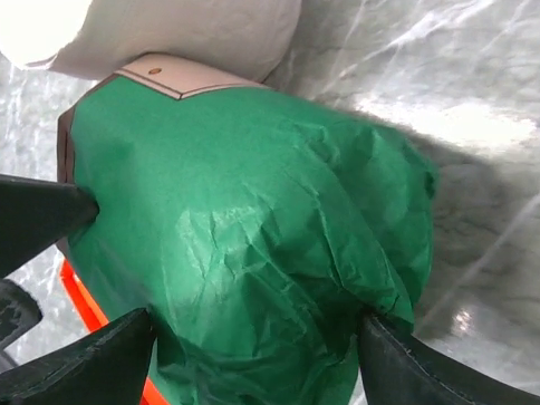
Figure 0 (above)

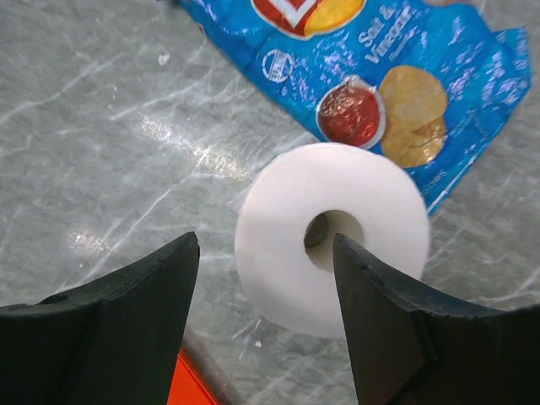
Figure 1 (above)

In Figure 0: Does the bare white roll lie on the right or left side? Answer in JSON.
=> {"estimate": "left"}
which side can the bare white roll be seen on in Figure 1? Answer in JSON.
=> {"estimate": "right"}
